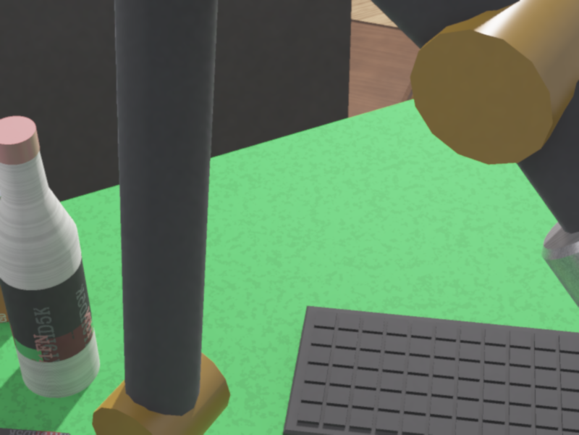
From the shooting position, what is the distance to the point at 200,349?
2.249 ft

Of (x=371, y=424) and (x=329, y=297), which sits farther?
(x=329, y=297)

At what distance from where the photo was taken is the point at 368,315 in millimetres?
928

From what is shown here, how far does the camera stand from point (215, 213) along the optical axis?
1047mm

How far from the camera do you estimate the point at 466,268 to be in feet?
3.25

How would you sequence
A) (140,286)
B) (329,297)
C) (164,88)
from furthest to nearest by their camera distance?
1. (329,297)
2. (140,286)
3. (164,88)

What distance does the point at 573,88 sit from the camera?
44.9 cm

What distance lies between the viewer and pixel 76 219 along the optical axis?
1.04 m

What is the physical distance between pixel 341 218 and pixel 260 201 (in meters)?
0.08

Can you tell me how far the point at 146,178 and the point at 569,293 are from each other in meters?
0.21

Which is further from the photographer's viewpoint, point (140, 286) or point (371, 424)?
point (371, 424)

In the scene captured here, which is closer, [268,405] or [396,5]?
[396,5]

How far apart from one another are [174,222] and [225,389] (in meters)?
0.18

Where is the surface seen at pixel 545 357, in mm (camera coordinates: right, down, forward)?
(195, 107, 893)

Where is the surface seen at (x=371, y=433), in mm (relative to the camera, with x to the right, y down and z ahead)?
(59, 156, 844)

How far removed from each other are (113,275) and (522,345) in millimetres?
342

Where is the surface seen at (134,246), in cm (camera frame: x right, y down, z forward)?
(-8.0, 1.5, 60.3)

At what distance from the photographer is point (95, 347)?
893mm

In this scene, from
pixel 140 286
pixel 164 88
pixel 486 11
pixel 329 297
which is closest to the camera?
pixel 486 11

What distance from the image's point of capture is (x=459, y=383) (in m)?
0.87

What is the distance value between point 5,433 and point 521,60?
0.56 metres

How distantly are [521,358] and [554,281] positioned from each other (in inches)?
4.38

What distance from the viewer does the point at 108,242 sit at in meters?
1.02
